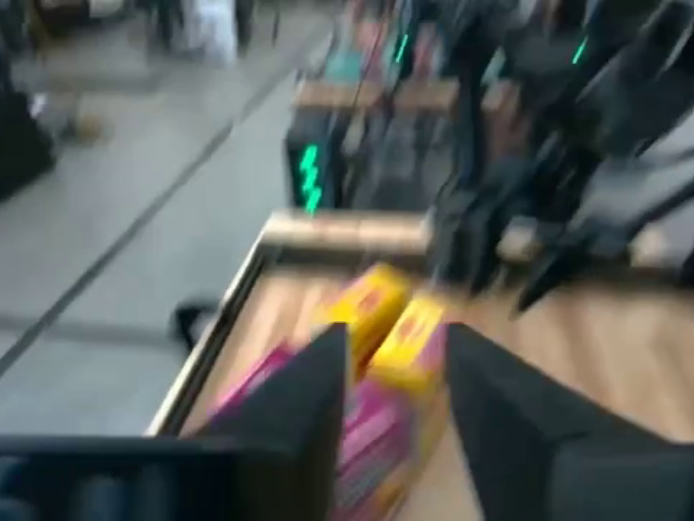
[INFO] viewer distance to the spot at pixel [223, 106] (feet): 14
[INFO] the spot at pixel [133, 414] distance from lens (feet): 6
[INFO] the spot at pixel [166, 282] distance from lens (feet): 8
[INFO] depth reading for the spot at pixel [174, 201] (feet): 10
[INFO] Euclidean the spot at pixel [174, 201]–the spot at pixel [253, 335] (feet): 8
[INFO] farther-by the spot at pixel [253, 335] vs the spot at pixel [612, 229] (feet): 1
